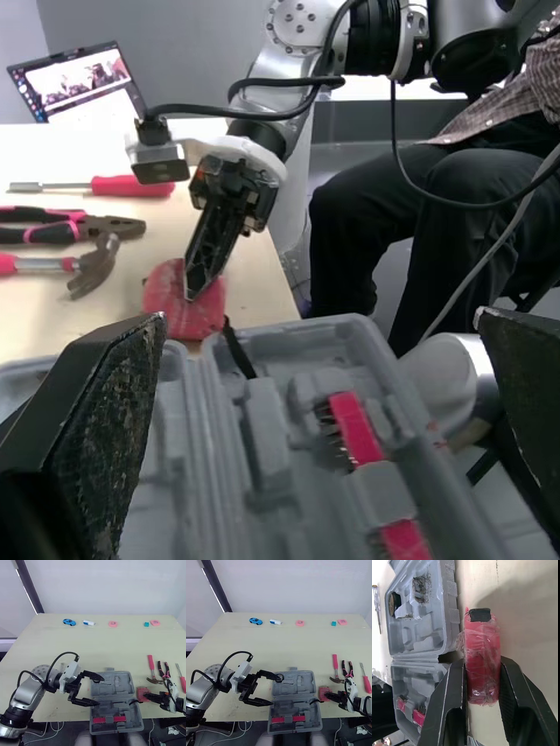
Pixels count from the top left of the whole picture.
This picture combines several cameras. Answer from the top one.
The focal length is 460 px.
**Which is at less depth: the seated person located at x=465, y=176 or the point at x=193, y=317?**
point at x=193, y=317

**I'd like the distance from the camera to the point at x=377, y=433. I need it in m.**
0.25

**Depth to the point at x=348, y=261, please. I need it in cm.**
98

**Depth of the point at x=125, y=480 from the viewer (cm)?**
8

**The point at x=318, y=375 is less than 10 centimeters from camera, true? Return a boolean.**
false

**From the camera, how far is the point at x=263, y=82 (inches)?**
13

